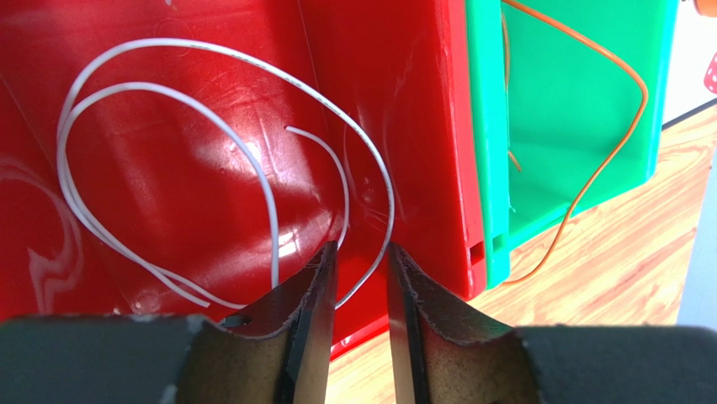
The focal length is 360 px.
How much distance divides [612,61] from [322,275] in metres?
0.17

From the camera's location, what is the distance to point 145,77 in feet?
0.40

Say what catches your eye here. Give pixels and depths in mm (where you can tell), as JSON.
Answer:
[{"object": "orange cable", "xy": [608, 158]}, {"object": "white cable", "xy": [168, 41]}, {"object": "red bin", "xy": [404, 126], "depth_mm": 118}, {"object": "green bin", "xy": [581, 109], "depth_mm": 187}]

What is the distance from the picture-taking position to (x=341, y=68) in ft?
0.45

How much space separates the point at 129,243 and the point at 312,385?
0.10 m

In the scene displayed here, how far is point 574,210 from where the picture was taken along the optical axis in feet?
0.65

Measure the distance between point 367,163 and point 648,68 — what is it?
0.13m

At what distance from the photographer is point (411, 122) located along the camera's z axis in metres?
0.11

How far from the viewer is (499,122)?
10.5 centimetres

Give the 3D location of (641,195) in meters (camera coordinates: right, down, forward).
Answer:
(0.278, -0.009, 0.360)

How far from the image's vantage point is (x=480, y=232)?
0.12 meters

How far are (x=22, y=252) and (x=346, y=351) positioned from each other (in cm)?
10.4

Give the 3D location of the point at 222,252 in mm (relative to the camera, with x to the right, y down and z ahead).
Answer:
(-59, 20, 151)

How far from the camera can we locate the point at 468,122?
0.10 meters

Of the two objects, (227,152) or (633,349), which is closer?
(633,349)

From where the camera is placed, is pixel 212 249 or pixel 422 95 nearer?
pixel 422 95

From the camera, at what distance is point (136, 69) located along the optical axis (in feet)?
0.40

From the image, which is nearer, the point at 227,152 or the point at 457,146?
the point at 457,146
